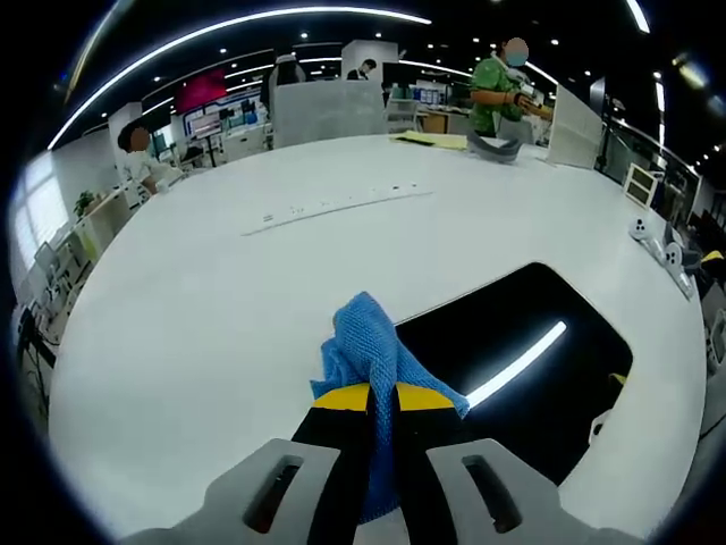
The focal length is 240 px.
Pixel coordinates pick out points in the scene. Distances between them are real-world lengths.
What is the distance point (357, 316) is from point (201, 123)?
2.92m

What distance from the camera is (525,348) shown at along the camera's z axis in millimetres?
145

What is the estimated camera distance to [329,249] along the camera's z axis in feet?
0.80

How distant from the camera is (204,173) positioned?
62.4cm

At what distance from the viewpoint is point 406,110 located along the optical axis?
8.053ft

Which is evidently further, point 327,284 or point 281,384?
point 327,284

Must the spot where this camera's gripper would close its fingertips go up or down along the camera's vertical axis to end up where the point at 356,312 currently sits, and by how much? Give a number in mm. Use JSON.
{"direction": "up", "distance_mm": 31}

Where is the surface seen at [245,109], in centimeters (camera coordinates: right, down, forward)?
(-286.0, -366.5, 368.9)

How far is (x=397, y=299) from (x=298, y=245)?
127mm

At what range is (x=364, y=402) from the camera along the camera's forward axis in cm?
8.4

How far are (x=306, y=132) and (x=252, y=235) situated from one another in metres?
0.69

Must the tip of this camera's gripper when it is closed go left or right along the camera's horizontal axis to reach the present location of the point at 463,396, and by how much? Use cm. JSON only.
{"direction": "right", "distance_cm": 5.0}

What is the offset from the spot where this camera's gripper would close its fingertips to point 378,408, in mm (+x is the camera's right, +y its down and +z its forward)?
(3, 5, -33)

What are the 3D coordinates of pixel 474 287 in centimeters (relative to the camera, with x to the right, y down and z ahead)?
(8.5, 0.8, 19.7)

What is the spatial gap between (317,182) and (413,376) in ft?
1.26

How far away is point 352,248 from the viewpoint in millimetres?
243

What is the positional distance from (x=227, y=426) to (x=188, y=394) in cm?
4.5

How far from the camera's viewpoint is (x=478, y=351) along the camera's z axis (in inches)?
5.76

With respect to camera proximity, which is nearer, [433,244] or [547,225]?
[433,244]

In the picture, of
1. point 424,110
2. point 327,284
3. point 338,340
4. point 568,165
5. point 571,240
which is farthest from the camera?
point 424,110

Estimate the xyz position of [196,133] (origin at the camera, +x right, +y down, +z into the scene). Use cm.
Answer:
(-190.0, -152.4, 164.4)

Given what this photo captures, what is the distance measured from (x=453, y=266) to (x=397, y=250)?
0.189ft

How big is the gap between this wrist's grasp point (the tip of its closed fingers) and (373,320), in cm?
2.8

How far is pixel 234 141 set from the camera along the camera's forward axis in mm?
1870

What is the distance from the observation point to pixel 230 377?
5.35 inches

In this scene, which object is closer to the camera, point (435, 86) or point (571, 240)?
point (571, 240)

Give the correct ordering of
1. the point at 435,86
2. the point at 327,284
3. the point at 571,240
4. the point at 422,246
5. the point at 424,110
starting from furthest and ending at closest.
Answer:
the point at 435,86
the point at 424,110
the point at 571,240
the point at 422,246
the point at 327,284
